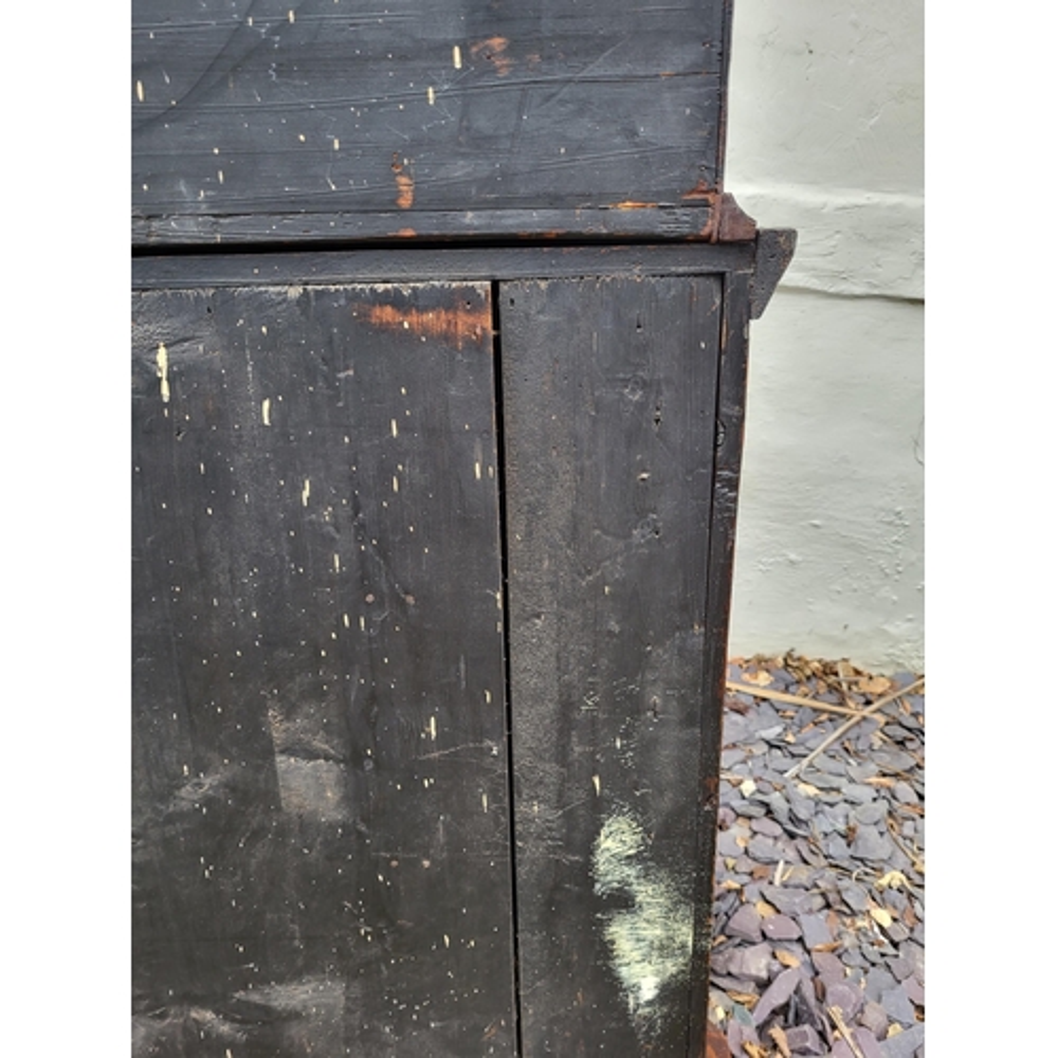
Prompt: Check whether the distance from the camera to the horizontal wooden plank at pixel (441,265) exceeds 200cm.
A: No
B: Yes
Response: A

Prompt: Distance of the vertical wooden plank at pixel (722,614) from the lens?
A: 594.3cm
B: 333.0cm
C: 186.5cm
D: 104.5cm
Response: D

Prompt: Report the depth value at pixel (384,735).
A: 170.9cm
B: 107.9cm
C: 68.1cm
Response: B

